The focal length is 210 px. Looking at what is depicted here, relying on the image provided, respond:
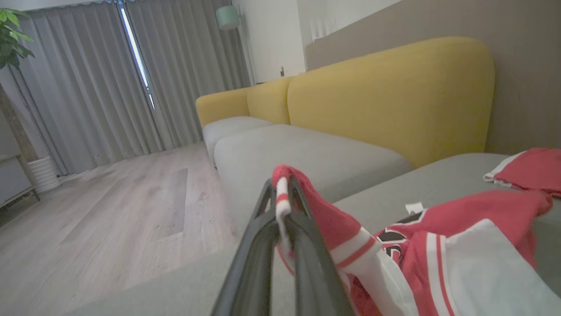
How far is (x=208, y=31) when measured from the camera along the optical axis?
304.2 cm

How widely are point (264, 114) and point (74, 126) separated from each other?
265.9cm

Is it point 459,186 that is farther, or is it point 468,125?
point 468,125

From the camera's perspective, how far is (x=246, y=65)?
10.770 feet

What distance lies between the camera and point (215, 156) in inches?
52.60

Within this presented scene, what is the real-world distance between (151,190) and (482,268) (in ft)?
6.436

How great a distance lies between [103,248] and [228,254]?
44.58 inches

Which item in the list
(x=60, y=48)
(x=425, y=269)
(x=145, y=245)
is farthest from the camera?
(x=60, y=48)

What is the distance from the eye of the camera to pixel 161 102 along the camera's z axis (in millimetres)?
3049

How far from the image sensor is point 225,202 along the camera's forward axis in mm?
1305

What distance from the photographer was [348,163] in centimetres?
64.7

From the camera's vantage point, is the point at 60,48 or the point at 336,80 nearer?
the point at 336,80

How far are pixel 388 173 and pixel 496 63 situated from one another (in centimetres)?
52.9

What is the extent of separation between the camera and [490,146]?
743mm

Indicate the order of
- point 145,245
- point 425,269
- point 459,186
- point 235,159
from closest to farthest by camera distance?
point 425,269 < point 459,186 < point 235,159 < point 145,245

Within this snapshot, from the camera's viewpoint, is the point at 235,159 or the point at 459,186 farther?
the point at 235,159

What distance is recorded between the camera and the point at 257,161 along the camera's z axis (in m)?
0.799

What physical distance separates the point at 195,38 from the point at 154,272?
3.193 meters

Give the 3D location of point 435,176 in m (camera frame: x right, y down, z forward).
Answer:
(0.332, 0.020, 0.450)

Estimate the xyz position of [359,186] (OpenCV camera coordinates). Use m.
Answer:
(0.220, 0.054, 0.595)

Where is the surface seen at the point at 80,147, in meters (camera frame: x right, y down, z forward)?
(-2.714, -0.268, 2.806)

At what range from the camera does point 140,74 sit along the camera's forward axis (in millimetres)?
2875

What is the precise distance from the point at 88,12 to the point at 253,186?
3.571m
